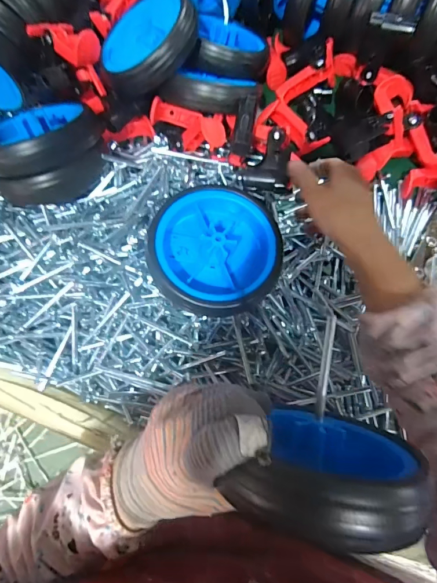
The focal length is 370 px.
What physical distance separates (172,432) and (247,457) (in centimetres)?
5.2

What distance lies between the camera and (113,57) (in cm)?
44.7

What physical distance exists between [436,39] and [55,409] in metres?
0.646

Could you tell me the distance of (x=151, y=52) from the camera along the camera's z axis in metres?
0.414

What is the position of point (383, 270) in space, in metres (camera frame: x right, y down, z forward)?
(0.144, -0.018, 0.319)

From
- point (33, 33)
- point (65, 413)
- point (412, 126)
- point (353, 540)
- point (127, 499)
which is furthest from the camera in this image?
point (412, 126)

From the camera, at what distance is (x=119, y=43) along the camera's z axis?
1.484ft

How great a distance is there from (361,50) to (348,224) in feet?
1.024

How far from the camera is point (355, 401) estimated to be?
41.4 centimetres

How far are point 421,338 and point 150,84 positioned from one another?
1.326 feet

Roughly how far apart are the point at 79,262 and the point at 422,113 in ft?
1.500

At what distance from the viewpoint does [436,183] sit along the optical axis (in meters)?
0.480

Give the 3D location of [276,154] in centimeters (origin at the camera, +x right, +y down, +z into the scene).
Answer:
(7.1, -16.9, 45.2)

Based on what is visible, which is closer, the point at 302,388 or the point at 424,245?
the point at 302,388

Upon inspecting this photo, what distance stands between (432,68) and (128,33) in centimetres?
39.9

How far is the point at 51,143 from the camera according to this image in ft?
1.286

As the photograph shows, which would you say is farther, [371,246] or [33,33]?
[33,33]

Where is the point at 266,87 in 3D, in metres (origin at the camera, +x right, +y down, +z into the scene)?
(0.070, -0.299, 0.535)

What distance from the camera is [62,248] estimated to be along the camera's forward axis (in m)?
0.412

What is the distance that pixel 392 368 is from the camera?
0.300 m

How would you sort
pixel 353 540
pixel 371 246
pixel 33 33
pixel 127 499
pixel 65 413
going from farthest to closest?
pixel 33 33, pixel 65 413, pixel 371 246, pixel 127 499, pixel 353 540

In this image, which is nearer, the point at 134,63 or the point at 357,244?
the point at 357,244

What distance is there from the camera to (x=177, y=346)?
0.388 metres
